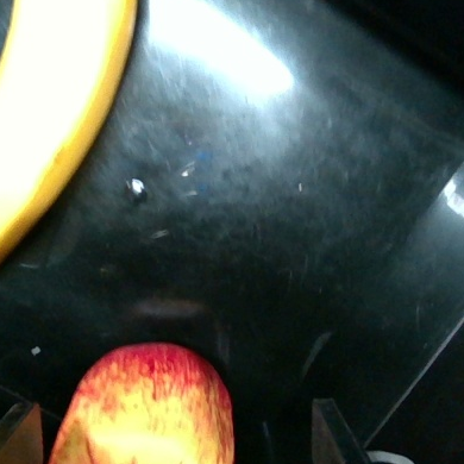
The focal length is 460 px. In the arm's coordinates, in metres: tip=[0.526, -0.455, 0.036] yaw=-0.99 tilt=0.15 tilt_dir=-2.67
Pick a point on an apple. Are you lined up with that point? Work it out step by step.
Apple: pixel (145, 439)
Spot straight below the gripper: (179, 411)
Offset right in the picture ≈ -0.009 m
Offset up in the picture ≈ 0.001 m
Picture right, in the arm's axes = (cos(yaw), sin(yaw)) = (cos(-0.99), sin(-0.99)) = (0.549, -0.836)
Picture up, in the arm's axes = (-sin(yaw), cos(yaw)) = (0.836, 0.549)
Move = offset right · picture right + offset up · picture up = -0.009 · (0.549, -0.836) + 0.001 · (0.836, 0.549) = (-0.004, 0.008) m
New position = tip + move = (0.526, -0.455) + (-0.004, 0.008) = (0.522, -0.447) m
Distance to move = √((-0.004)² + 0.008²) = 0.009 m
Lined up (within 0.02 m)? 0.009 < 0.02, so yes
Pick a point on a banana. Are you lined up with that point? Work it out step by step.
Banana: pixel (7, 167)
Spot straight below the gripper: (179, 411)
Offset right in the picture ≈ -0.056 m
Offset up in the picture ≈ 0.087 m
Picture right, in the arm's axes = (cos(yaw), sin(yaw)) = (cos(-0.99), sin(-0.99)) = (0.549, -0.836)
Picture up, in the arm's axes = (-sin(yaw), cos(yaw)) = (0.836, 0.549)
Move = offset right · picture right + offset up · picture up = -0.056 · (0.549, -0.836) + 0.087 · (0.836, 0.549) = (0.042, 0.095) m
New position = tip + move = (0.526, -0.455) + (0.042, 0.095) = (0.568, -0.360) m
Distance to move = √(0.042² + 0.095²) = 0.104 m
Lined up (within 0.02 m)? 0.104 ≥ 0.02, so no
